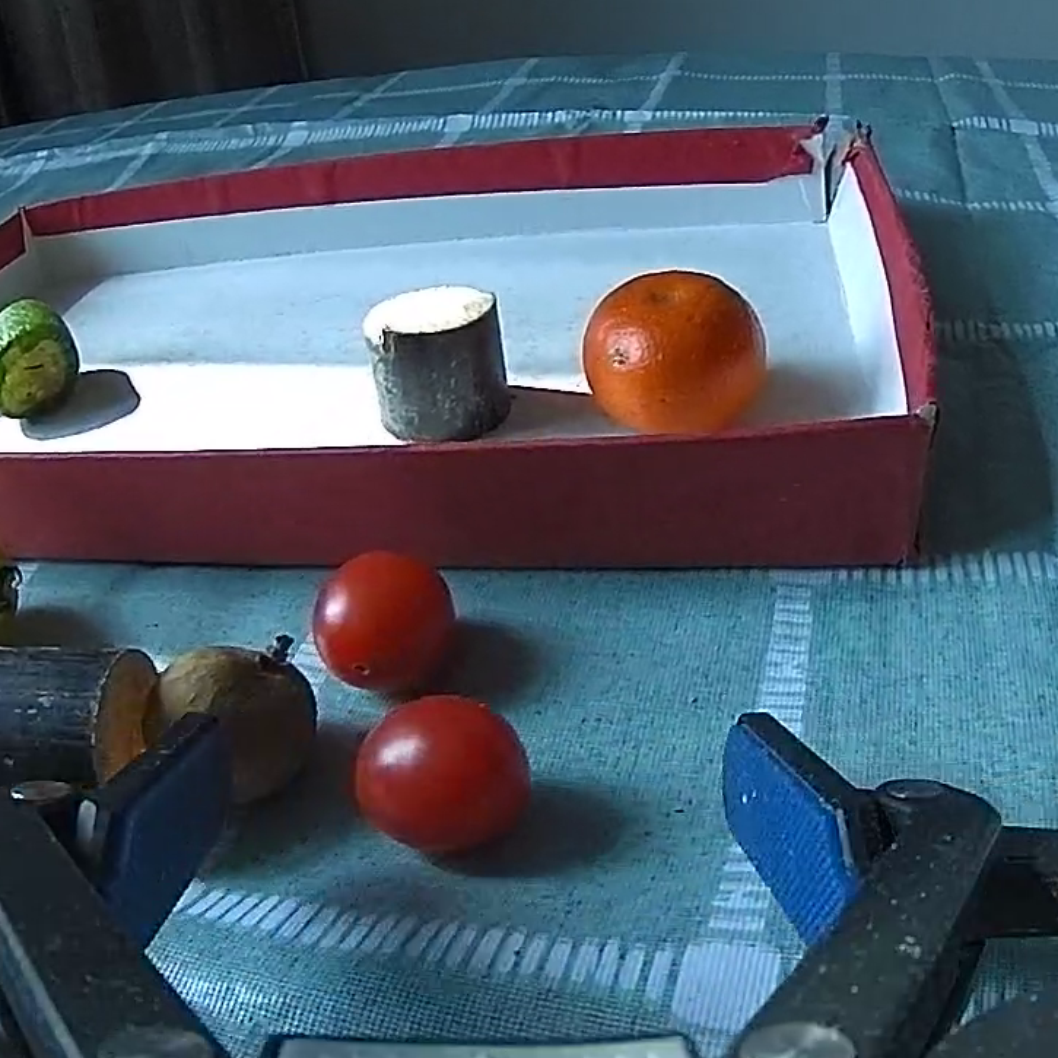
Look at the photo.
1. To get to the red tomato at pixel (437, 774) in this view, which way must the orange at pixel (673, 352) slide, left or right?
left
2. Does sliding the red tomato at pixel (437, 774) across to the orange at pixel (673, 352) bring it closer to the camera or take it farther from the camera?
farther
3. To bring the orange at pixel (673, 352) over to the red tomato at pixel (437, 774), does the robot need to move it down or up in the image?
down
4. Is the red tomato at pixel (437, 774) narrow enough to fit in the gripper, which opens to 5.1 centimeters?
yes
